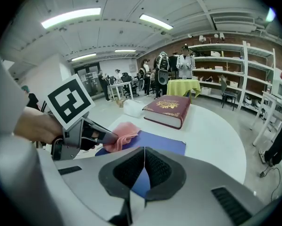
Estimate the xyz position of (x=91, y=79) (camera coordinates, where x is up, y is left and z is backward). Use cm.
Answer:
(247.9, 378.6, -453.6)

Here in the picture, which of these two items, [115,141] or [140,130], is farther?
[140,130]

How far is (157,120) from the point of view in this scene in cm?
26.6

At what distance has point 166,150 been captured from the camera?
0.160m

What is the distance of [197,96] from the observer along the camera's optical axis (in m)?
2.146

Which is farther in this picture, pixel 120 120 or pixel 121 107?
pixel 121 107

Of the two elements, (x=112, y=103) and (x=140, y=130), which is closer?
(x=140, y=130)

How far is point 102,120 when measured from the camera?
70.36 inches

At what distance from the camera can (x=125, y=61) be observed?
4.733 m

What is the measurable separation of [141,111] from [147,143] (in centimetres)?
17.3

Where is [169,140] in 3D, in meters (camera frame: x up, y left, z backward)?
(-0.078, -0.077, -0.181)

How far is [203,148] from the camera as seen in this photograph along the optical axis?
13.4 cm

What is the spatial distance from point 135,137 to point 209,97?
3.108m

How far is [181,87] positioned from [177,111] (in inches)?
41.41

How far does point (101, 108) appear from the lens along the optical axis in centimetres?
264.1

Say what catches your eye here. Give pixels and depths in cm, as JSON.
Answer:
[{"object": "cloth", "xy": [123, 134], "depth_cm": 21.0}, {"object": "blue book", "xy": [158, 144], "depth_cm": 18.0}]

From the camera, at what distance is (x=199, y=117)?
9.50 inches

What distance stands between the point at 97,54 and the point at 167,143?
5.382m
